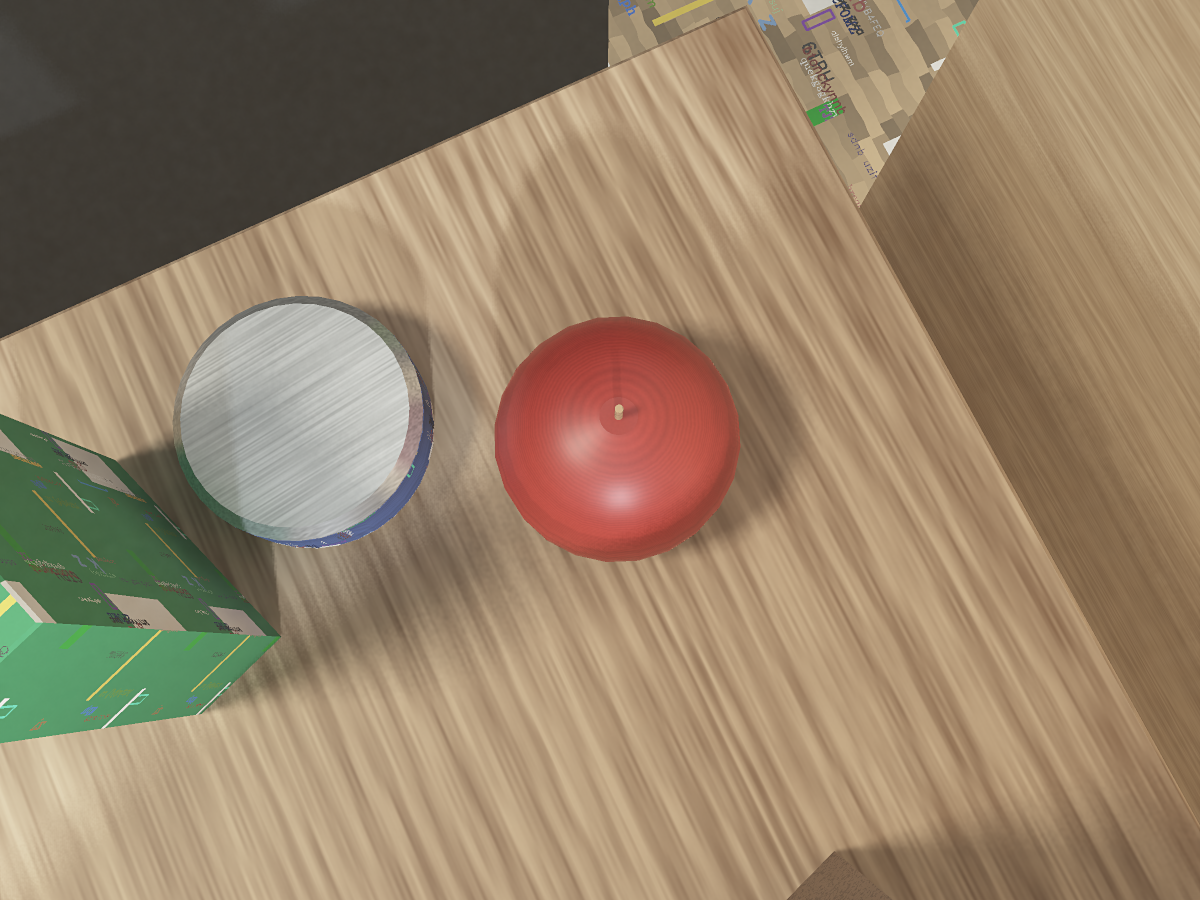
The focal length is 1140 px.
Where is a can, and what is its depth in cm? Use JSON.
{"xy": [303, 422], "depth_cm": 38.3}
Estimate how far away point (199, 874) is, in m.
0.390
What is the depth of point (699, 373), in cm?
35.6
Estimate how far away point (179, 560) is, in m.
0.371
